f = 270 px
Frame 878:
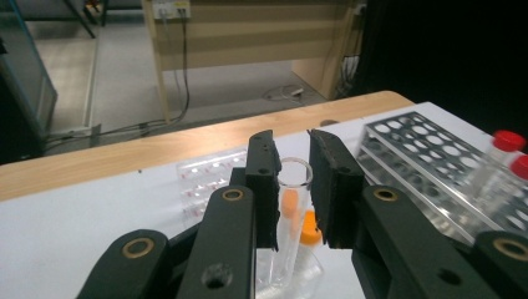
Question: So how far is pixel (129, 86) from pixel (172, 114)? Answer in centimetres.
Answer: Roughly 56.3 cm in a straight line.

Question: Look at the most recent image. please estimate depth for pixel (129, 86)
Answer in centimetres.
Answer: Approximately 200.7 cm.

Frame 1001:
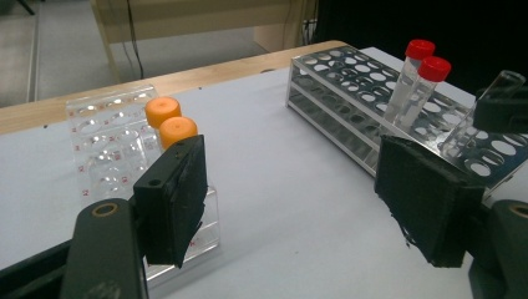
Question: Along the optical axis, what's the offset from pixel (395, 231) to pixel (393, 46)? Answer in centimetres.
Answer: Pixel (393, 46) is farther by 91.4 cm.

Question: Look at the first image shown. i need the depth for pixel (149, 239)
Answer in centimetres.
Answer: Around 6.2 cm.

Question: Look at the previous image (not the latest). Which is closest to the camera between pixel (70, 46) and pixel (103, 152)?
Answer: Pixel (103, 152) is closer to the camera.

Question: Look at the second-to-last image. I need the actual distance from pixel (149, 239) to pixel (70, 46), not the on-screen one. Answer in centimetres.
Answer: Roughly 325.6 cm.

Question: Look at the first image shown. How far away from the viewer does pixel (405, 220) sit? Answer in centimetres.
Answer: It's 6.2 cm away.

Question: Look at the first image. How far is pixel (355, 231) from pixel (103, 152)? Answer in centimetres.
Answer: Around 44.0 cm, point to point.

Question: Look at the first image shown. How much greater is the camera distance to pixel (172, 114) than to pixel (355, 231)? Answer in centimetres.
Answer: Looks like 163.5 cm.

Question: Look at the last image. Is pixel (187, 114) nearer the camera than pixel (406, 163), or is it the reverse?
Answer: Pixel (406, 163) is the nearer one.

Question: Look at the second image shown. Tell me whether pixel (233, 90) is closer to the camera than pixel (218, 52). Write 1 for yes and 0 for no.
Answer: 1

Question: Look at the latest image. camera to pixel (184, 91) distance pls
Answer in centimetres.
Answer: The depth is 44.0 cm.

